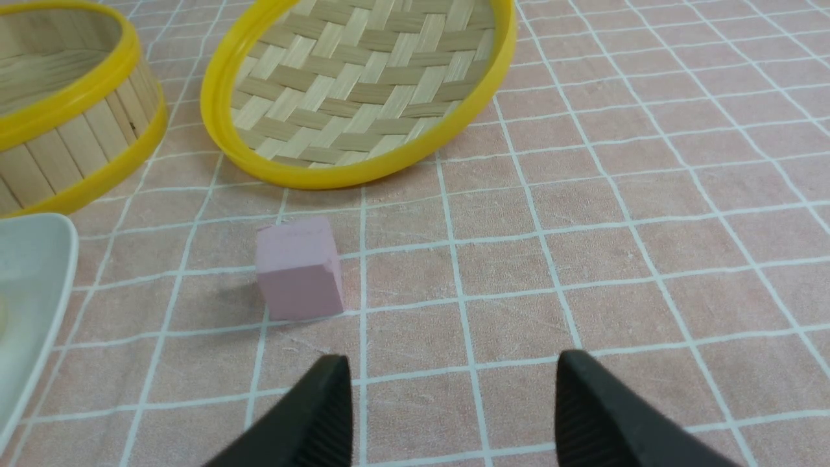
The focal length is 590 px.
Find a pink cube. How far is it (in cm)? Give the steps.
Location: (299, 267)
Edges: (288, 222), (309, 318)
Apparent size = sqrt((309 - 288)^2 + (318 - 222)^2) = 98 px
Physical size ≈ 4.8 cm
Depth = focal length * physical size / apparent size = 590 * 4.8 / 98 = 28.9 cm
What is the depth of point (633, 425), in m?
0.086
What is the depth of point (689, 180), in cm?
34.5
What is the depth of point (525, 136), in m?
0.393
